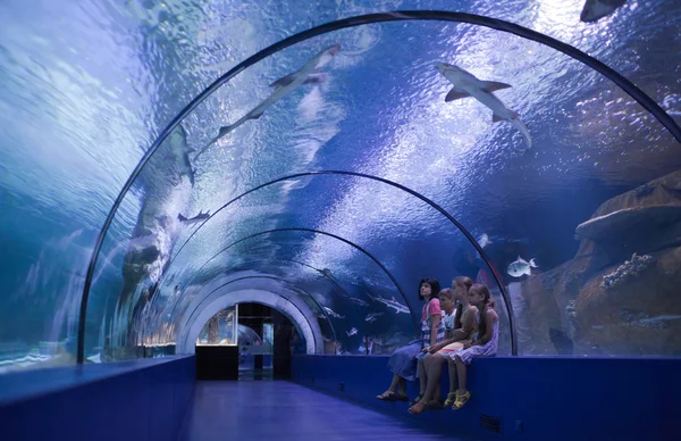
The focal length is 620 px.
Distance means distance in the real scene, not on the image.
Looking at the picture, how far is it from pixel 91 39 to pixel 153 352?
1089cm

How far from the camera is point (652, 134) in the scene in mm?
8164

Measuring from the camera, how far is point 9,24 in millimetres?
4000

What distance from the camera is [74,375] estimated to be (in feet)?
8.09

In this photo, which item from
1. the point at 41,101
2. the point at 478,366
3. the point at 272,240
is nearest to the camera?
the point at 41,101

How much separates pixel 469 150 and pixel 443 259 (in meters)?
4.22

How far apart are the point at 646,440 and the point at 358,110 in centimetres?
522

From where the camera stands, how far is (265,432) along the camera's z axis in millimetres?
7984

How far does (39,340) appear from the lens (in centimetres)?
569

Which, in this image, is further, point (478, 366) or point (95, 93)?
point (478, 366)

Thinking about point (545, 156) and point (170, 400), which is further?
point (545, 156)

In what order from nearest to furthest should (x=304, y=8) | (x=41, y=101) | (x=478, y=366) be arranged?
(x=41, y=101)
(x=304, y=8)
(x=478, y=366)

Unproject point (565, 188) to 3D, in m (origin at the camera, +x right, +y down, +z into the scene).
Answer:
(3.51, -0.50, 9.67)

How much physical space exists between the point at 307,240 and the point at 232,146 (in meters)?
7.98

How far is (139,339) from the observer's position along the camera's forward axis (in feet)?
38.6

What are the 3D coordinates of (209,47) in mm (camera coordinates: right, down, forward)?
(-1194, -1577, 5648)

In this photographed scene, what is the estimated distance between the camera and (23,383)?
1.80m

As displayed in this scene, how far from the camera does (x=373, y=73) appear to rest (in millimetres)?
7340

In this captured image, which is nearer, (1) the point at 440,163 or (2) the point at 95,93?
(2) the point at 95,93

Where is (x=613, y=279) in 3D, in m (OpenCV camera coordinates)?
(4.77, 1.02, 10.84)

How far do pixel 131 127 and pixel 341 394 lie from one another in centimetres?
1104

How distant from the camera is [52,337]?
606 centimetres

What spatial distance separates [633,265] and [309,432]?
243 inches
